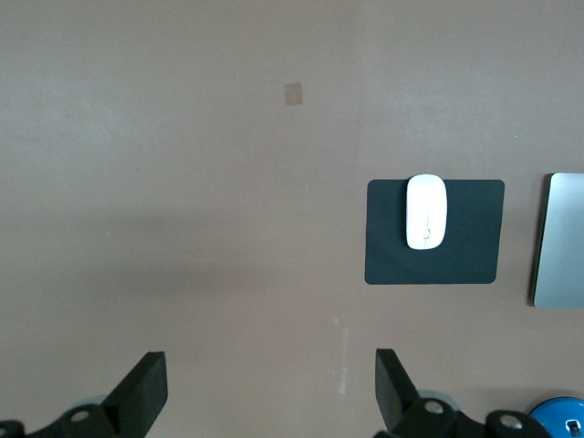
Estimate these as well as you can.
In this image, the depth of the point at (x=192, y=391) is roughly 0.581 m.
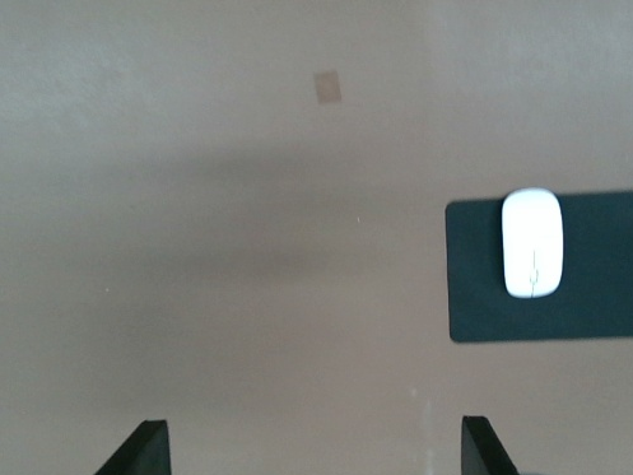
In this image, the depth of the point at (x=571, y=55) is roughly 0.443 m.
